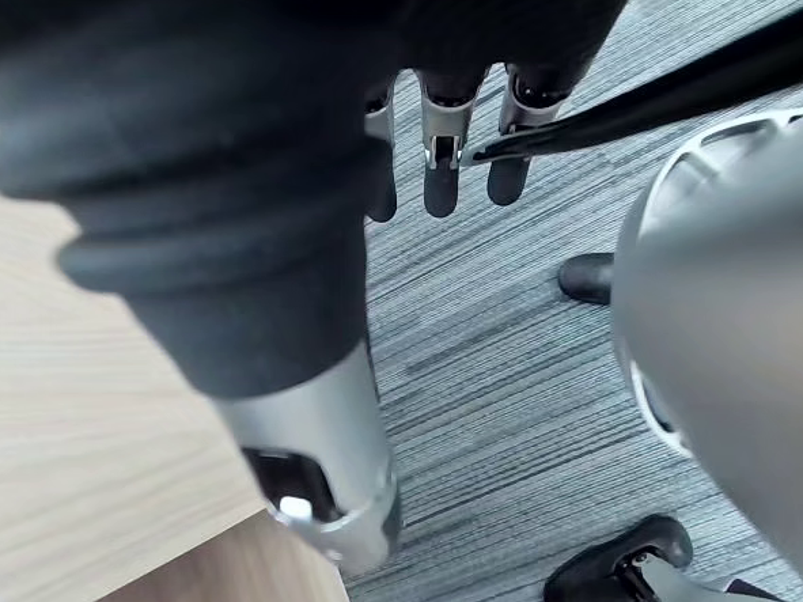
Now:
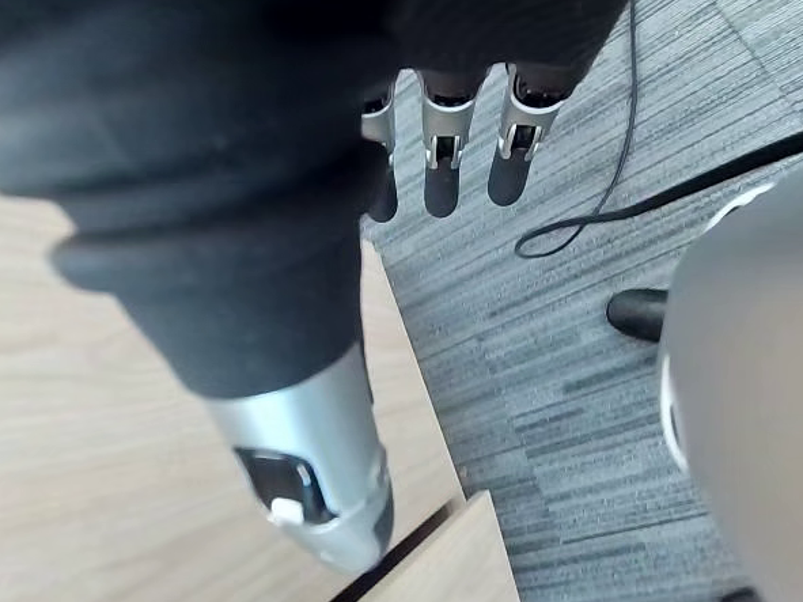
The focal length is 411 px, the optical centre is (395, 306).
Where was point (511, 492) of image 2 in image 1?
hidden
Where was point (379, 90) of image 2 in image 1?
on the gripper
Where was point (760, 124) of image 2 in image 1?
hidden
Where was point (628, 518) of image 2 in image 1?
[463, 491]
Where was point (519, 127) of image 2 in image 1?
on the gripper
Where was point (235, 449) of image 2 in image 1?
on the gripper
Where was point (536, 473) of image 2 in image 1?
hidden
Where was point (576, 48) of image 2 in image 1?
on the gripper
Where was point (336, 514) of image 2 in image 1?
on the gripper
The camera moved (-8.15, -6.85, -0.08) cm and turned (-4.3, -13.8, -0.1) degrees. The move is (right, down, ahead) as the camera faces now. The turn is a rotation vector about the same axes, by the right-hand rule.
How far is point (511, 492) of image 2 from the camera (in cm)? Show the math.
Same point in image 1: hidden, so can't triangulate
Depth by eye ≈ 61.5 cm
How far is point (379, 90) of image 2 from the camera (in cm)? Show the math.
Same point in image 1: it moves with the camera, so can't triangulate
Depth by eye ≈ 6.1 cm
